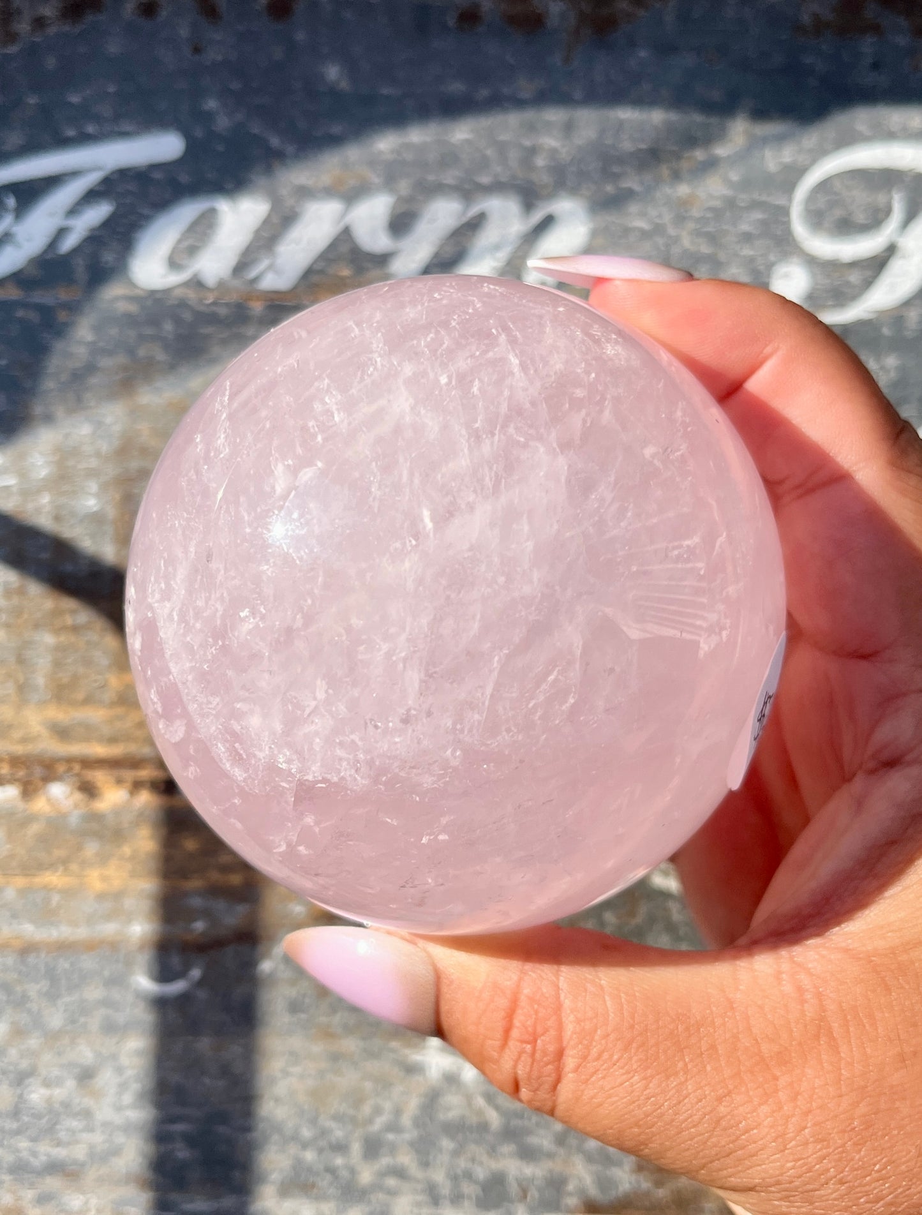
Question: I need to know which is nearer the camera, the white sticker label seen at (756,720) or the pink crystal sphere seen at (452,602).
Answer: the pink crystal sphere

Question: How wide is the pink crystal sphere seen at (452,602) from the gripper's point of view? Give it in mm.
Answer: about 74 mm

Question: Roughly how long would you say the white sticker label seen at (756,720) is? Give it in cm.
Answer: about 2.0 cm

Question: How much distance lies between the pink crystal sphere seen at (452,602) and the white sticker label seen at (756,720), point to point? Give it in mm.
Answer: about 48 mm

